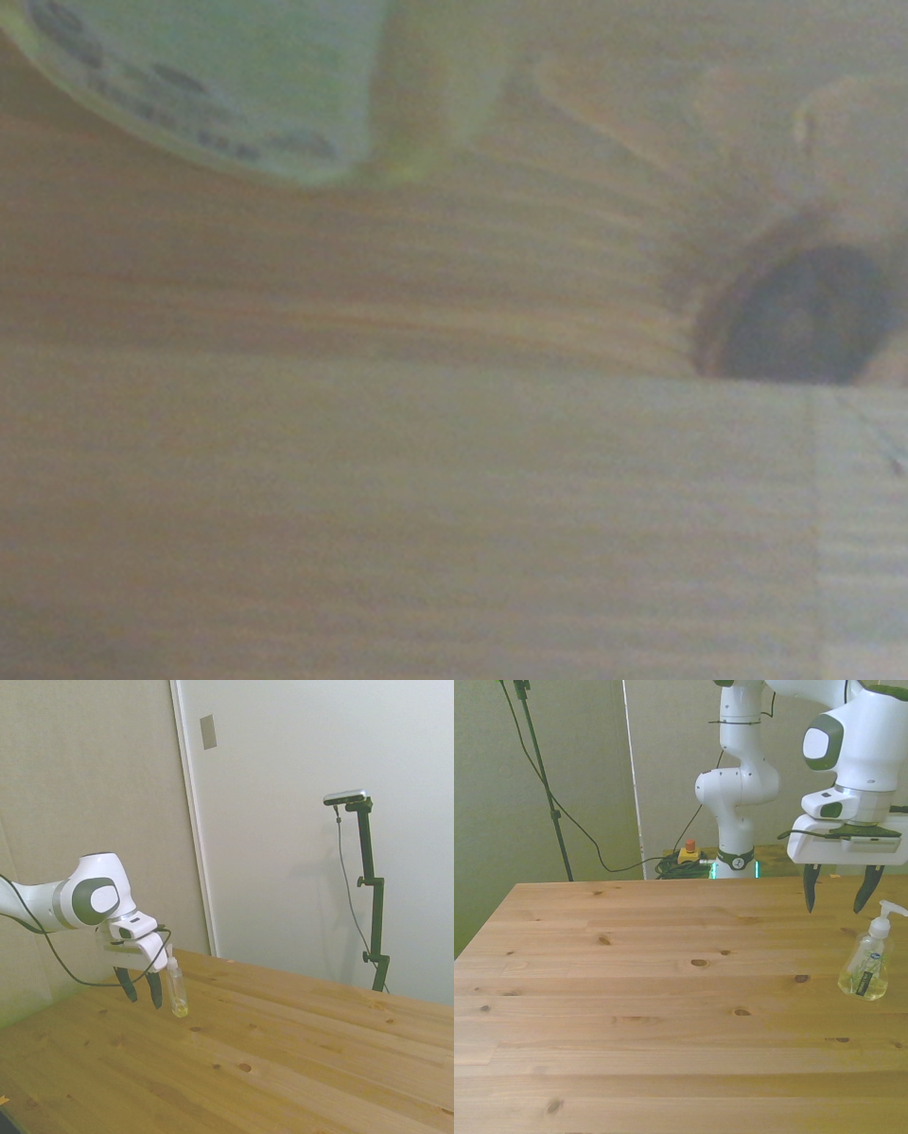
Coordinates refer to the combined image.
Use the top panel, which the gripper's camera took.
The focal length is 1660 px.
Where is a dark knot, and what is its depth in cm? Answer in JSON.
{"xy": [807, 312], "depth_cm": 25.0}
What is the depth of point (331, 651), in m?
0.237
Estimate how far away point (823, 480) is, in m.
0.247
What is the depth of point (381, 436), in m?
0.242
